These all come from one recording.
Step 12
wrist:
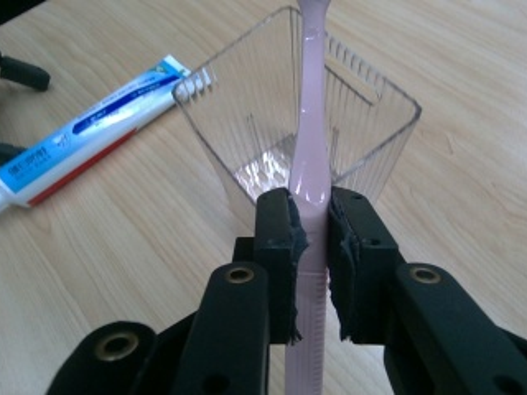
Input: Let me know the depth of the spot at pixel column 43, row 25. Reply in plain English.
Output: About 433 mm.
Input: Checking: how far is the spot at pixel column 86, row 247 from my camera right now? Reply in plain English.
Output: 291 mm, roughly.
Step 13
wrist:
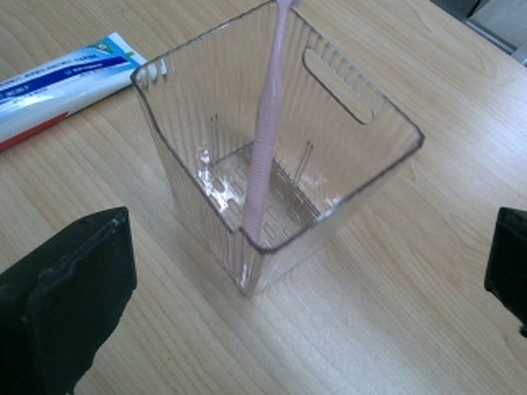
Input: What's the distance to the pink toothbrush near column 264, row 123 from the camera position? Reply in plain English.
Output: 204 mm from the camera.
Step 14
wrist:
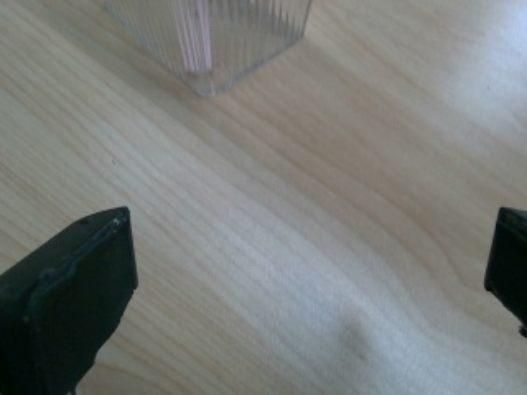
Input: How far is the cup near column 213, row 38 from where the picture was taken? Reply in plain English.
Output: I'd say 161 mm.
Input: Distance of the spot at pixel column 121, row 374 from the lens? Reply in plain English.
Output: 133 mm.
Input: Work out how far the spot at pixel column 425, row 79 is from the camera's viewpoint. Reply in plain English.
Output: It's roughly 207 mm from the lens.
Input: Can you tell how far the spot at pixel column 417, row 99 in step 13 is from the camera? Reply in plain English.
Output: It's about 327 mm away.
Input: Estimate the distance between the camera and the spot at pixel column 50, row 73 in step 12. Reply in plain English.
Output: That's 393 mm.
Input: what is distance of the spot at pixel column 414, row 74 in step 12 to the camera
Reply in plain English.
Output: Roughly 326 mm from the viewpoint.
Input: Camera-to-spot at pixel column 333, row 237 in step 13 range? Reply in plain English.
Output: Its depth is about 255 mm.
